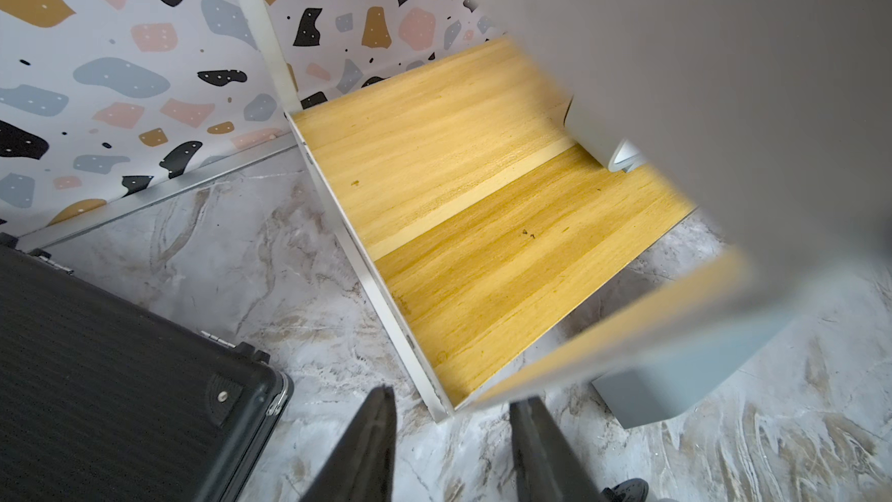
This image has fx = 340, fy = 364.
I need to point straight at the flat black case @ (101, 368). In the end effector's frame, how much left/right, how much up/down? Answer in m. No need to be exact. Shift 0.24 meters to the left and 0.11 meters down.
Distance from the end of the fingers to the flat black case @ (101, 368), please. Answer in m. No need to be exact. Looks like 0.28 meters.
